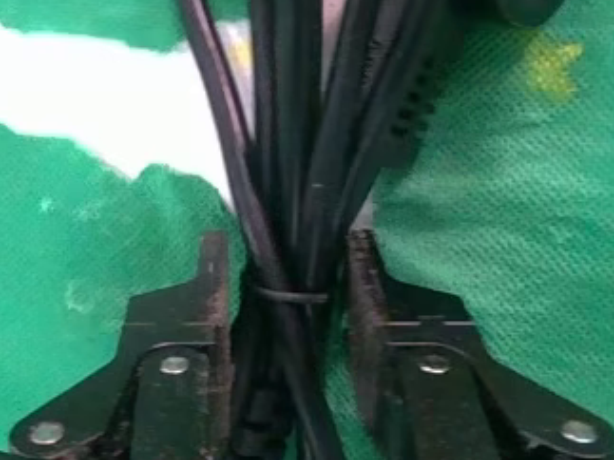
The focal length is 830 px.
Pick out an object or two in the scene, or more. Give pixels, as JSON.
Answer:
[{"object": "power cord", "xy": [305, 16]}]

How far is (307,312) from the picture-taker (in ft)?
0.509

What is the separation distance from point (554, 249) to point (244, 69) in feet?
0.245

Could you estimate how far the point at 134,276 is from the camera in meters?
0.192

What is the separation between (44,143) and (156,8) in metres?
0.041

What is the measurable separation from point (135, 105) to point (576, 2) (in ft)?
0.310

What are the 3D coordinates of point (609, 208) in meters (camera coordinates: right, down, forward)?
(0.061, -0.004, 0.173)

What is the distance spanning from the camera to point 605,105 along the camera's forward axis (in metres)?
0.170

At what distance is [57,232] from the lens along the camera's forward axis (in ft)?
0.633

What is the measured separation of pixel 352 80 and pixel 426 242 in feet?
0.156

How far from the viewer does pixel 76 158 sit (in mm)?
190

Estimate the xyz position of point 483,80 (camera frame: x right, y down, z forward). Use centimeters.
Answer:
(3.6, -3.0, 17.3)

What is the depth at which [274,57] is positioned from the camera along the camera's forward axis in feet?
0.502

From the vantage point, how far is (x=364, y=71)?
0.483ft

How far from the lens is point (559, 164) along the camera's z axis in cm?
17.3
